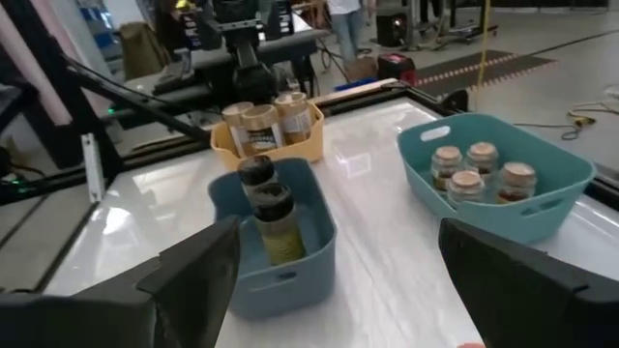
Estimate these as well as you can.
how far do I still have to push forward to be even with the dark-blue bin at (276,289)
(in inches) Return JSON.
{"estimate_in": 5.9}
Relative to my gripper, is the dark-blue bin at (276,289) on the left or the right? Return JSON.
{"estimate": "left"}
